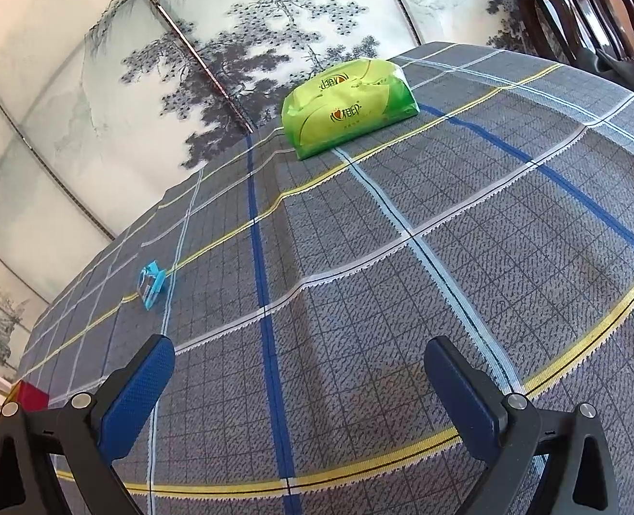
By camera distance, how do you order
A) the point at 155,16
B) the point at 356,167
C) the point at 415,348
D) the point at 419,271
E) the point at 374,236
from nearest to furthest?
the point at 415,348, the point at 419,271, the point at 374,236, the point at 356,167, the point at 155,16

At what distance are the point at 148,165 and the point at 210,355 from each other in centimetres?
62.0

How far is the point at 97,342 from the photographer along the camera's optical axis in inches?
11.20

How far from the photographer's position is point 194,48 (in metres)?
0.470

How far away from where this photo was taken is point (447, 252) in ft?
0.496

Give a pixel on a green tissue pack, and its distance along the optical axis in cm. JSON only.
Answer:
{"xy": [345, 107], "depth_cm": 26.0}

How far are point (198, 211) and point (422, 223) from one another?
0.301m

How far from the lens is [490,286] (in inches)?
4.95

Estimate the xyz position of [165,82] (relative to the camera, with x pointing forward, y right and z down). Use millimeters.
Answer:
(502, -325, -384)

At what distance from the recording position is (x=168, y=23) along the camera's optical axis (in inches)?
16.39

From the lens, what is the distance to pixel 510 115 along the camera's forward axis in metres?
0.195

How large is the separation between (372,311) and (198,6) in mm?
665

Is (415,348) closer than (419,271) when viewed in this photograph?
Yes

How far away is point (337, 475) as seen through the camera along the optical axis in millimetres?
101

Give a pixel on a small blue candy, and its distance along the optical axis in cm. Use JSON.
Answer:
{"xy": [151, 291], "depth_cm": 25.5}

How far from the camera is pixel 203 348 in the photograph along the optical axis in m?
0.193

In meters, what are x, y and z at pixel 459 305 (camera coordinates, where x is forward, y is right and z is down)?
(0.129, 0.068, 0.023)

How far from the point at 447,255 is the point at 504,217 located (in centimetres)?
4.3

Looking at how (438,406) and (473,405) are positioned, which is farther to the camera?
(438,406)
